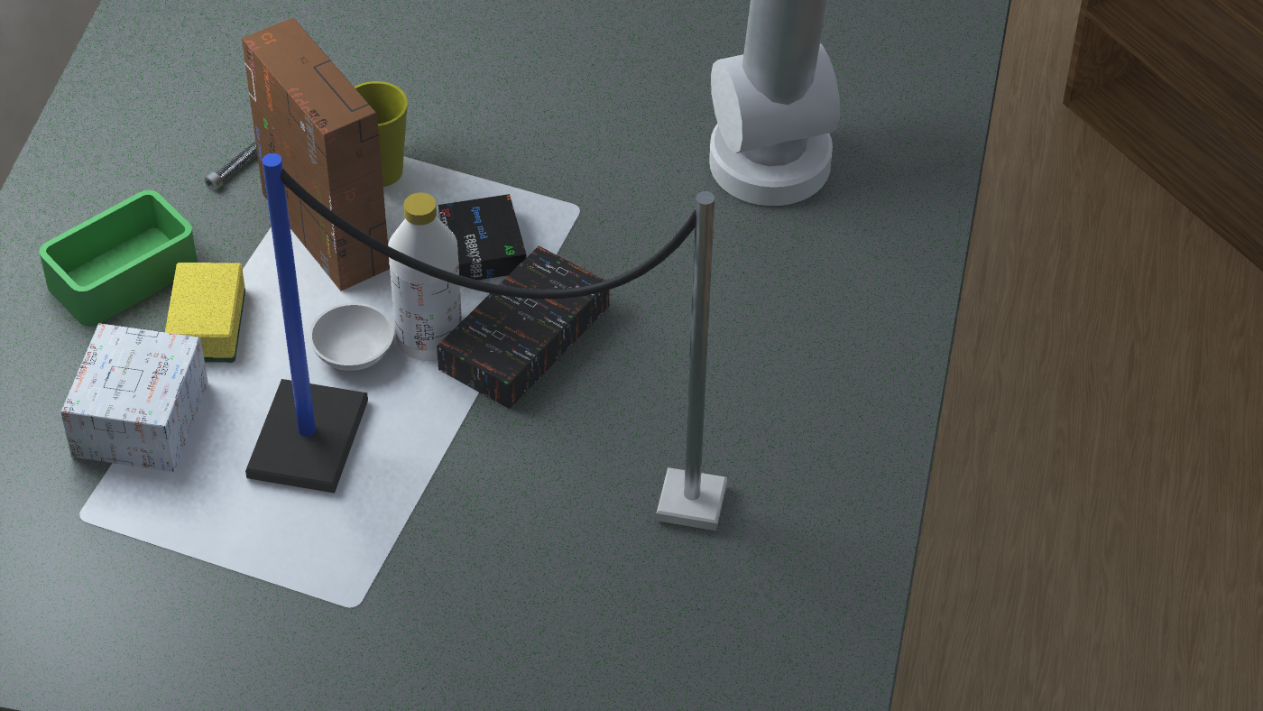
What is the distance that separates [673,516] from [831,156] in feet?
1.61

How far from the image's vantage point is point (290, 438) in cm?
241.1

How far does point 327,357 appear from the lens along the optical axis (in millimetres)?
2486

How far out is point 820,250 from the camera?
260.4cm

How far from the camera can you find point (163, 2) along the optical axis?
2.85m

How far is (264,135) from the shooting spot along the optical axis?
2.56 metres

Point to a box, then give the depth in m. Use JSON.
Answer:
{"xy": [520, 329], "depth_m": 2.476}

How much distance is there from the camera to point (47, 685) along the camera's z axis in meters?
2.24

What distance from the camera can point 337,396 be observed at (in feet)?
8.02

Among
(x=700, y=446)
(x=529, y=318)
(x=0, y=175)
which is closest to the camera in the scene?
(x=700, y=446)

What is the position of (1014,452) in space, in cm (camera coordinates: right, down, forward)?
(52.6, 13.3, 352.1)

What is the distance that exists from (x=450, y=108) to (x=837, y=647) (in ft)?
2.60

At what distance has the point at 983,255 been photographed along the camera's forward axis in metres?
3.77

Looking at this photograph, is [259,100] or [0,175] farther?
[0,175]

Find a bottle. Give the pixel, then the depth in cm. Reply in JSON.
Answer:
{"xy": [419, 292], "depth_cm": 242.5}

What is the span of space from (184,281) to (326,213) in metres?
0.37

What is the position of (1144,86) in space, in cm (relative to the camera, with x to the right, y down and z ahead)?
(80.0, -42.0, 400.0)

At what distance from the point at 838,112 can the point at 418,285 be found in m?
0.48

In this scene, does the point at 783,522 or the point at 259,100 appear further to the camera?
the point at 259,100
